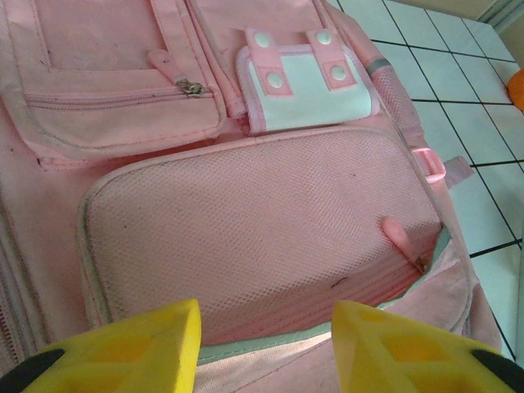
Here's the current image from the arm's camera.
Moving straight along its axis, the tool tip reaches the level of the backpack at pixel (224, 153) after 10 cm.
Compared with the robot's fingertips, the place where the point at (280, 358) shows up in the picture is lower.
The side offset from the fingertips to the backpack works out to 2 cm to the left.
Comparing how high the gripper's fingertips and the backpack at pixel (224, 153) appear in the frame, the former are lower.
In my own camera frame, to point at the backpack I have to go up.
